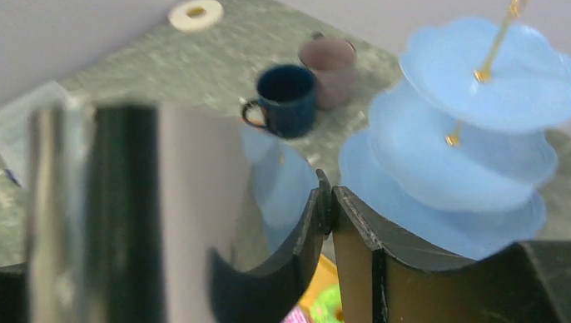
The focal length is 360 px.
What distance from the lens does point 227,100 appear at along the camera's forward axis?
0.639m

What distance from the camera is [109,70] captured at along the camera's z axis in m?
0.719

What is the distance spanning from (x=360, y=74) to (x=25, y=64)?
62.8cm

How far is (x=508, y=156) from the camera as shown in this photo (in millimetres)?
397

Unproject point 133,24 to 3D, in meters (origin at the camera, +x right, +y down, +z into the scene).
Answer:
(-0.335, -0.302, 0.780)

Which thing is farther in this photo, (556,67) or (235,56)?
(235,56)

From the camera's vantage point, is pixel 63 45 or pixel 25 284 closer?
pixel 25 284

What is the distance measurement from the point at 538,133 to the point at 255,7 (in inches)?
24.76

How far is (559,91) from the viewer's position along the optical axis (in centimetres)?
31.5

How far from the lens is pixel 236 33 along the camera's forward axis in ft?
2.489

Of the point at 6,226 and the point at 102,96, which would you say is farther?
the point at 102,96

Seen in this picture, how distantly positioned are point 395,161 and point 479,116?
114 mm

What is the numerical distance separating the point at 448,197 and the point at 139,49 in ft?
2.196

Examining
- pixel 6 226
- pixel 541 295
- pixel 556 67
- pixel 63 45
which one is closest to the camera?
pixel 541 295

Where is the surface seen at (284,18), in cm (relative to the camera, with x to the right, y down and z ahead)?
(-0.3, -31.3, 78.0)

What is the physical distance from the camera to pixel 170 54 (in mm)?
734

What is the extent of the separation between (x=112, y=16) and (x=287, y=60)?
1.255 ft

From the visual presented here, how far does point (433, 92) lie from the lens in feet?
1.075

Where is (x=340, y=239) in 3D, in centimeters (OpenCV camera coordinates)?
(1.7, 2.4, 11.5)

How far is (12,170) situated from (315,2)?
2.059ft

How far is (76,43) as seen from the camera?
71.2 cm

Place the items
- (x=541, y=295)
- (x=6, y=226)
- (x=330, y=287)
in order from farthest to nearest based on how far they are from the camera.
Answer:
(x=6, y=226), (x=330, y=287), (x=541, y=295)

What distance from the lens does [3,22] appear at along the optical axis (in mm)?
606
